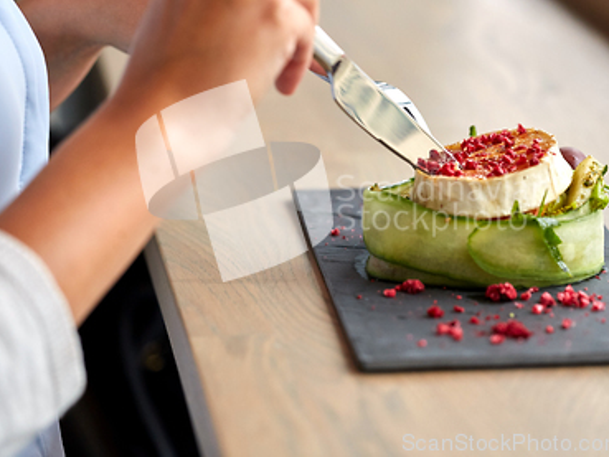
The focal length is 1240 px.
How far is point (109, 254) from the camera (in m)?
0.46
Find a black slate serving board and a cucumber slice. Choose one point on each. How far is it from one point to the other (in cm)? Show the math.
Black slate serving board: at (411, 322), depth ≈ 55.4 cm
Cucumber slice: at (476, 244), depth ≈ 58.1 cm
Offset in the image plane ≈ 4.6 cm
Depth offset = 58.1 - 55.4 = 2.7 cm
Straight-line distance = √(offset in the image plane² + depth offset²) = √(4.6² + 2.7²) = 5.3 cm
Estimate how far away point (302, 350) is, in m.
0.55
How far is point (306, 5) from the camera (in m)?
0.49
